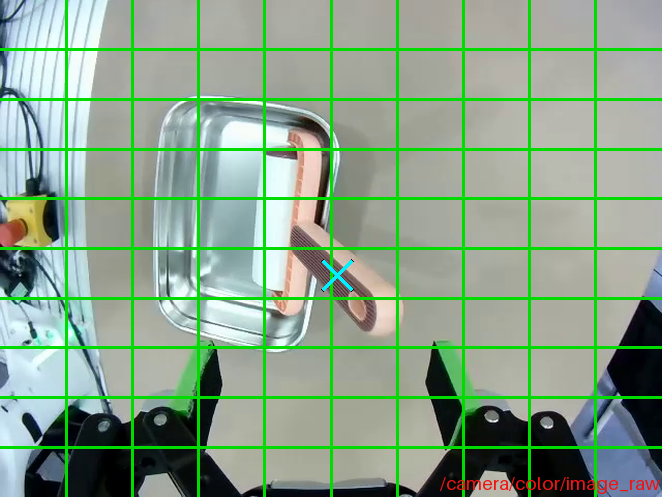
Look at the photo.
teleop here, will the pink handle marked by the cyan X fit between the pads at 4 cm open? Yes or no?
Yes.
